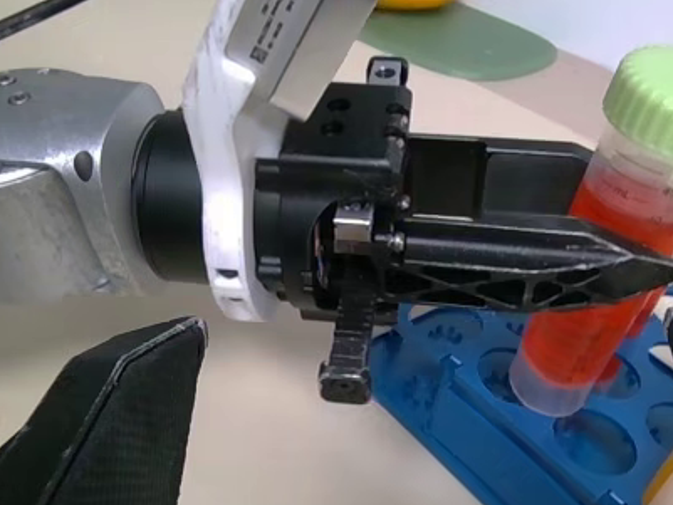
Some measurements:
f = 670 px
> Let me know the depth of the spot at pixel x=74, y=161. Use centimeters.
16 cm
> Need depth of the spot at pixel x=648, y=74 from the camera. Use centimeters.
15 cm
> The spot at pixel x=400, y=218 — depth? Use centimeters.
17 cm
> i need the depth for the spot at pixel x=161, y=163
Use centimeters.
18 cm
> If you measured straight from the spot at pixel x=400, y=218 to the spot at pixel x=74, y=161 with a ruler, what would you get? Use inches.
3 in
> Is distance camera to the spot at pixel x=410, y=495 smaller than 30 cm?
yes
